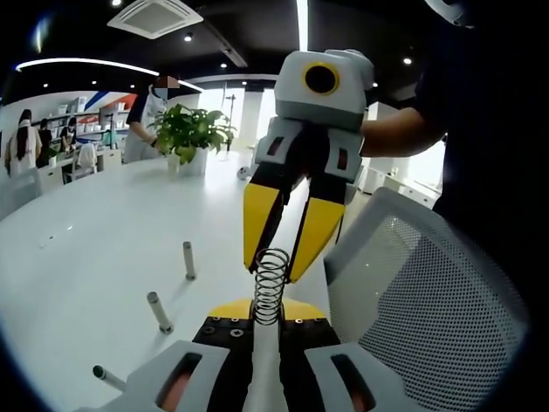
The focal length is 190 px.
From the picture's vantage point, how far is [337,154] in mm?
122

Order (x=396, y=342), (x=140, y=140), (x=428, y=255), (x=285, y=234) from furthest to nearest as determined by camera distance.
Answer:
(x=140, y=140) → (x=285, y=234) → (x=428, y=255) → (x=396, y=342)

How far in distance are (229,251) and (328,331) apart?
10.19 inches

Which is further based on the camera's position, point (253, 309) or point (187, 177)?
point (187, 177)

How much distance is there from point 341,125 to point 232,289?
0.750 feet

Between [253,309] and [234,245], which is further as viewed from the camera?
[234,245]

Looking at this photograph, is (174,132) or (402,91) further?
(402,91)

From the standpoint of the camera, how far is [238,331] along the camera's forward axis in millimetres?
68

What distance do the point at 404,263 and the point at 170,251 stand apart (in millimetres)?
355

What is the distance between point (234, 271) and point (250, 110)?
5171 mm

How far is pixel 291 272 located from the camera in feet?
0.269

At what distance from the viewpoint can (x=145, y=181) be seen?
631 millimetres

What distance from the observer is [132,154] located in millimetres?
1099

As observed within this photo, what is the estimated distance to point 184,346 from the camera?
0.160ft

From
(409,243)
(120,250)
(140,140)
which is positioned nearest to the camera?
(409,243)

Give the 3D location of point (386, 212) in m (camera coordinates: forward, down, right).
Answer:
(0.249, 0.008, 0.173)

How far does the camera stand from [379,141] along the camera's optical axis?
0.256m

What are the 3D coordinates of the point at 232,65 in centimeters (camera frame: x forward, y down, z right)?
(382.3, -381.4, -110.4)

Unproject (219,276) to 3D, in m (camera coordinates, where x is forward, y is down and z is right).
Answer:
(0.244, 0.101, -0.079)

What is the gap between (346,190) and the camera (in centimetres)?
11.0

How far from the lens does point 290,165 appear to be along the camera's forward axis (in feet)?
0.405

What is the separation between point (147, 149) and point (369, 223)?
1.539 m

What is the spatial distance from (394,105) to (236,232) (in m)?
5.531
